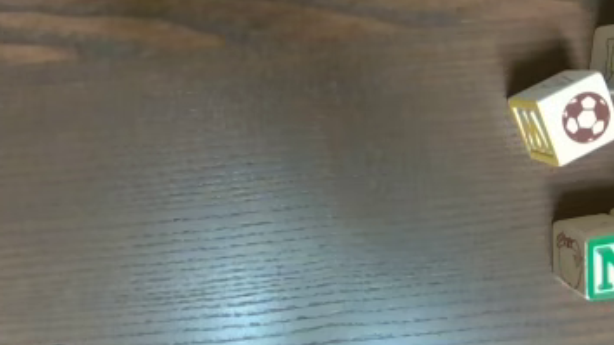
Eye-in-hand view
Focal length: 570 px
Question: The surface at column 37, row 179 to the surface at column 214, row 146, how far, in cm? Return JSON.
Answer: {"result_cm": 7.6}

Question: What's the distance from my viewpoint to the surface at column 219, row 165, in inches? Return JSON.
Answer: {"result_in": 9.8}

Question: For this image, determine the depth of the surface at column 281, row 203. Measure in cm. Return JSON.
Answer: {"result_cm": 25.4}

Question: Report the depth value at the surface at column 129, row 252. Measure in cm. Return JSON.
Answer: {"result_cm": 25.3}

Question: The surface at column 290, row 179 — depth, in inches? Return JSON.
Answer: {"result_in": 9.9}

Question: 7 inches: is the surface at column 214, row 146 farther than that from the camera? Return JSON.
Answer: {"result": true}

